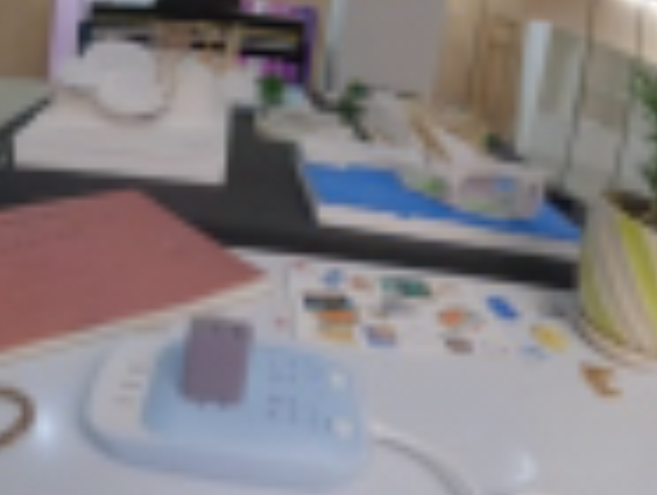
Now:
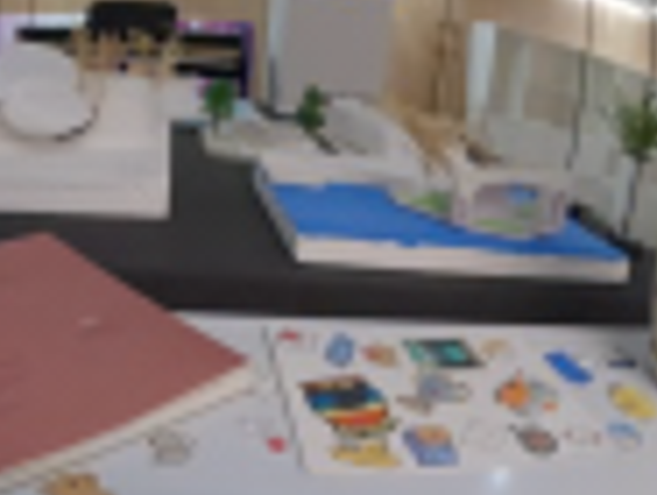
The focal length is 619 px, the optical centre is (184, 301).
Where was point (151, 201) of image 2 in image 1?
[211, 171]
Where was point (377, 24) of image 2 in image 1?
[431, 19]
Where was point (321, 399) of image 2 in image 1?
[313, 303]
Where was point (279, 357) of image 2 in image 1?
[289, 276]
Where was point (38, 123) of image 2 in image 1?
[124, 105]
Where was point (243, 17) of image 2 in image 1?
[307, 2]
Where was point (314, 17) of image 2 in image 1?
[370, 9]
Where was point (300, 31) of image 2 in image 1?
[356, 22]
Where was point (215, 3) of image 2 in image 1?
out of view
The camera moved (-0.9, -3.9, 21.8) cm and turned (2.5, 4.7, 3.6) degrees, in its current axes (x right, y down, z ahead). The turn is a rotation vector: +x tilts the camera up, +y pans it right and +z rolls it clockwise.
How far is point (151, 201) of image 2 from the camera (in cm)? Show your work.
Same point in image 1: (211, 171)
Lens distortion: small
Without the rotation = (211, 171) rotated by (-2.5, -4.7, -3.6) degrees = (153, 199)
Disparity in x = 153 - 151 = 2 px, too small to triangulate
Depth by eye ~ 72.8 cm
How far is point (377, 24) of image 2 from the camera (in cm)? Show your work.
Same point in image 1: (431, 19)
Lens distortion: too large to triangulate
Depth by eye ~ 302.7 cm
